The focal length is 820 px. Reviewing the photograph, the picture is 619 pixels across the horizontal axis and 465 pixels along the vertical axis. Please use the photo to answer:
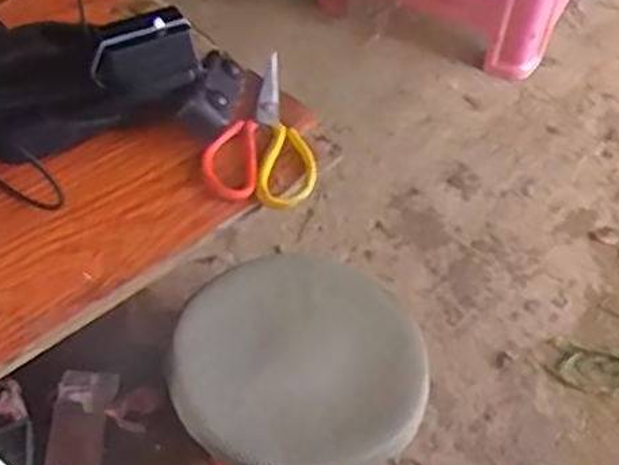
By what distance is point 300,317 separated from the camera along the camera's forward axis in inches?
31.39

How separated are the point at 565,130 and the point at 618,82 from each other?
147 millimetres

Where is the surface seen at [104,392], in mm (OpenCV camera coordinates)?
(-218, 170, 857)

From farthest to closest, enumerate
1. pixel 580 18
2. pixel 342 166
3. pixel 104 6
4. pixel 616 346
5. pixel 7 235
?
1. pixel 580 18
2. pixel 342 166
3. pixel 616 346
4. pixel 104 6
5. pixel 7 235

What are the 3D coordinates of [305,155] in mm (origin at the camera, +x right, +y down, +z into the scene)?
(-4, -71, 770)

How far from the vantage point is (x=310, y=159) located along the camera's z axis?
30.26 inches

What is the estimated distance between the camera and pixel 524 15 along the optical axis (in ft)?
4.043

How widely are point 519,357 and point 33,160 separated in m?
0.589

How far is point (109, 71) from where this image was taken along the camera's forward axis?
27.99 inches

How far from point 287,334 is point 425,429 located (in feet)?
0.709

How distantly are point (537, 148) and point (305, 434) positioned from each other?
2.168 ft

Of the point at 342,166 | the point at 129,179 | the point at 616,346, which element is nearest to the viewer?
the point at 129,179

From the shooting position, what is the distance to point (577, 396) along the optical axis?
3.089 ft

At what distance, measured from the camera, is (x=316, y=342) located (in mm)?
781

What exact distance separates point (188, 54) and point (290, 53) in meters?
0.574

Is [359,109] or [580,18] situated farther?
[580,18]

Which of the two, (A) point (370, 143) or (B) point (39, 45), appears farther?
(A) point (370, 143)

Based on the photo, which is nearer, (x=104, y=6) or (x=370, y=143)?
(x=104, y=6)

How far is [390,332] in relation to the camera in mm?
791

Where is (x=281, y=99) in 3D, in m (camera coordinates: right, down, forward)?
(-0.028, -0.127, 0.804)

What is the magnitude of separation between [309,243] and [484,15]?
0.465 meters

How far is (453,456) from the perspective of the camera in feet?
2.876

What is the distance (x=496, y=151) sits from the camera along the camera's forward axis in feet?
3.911
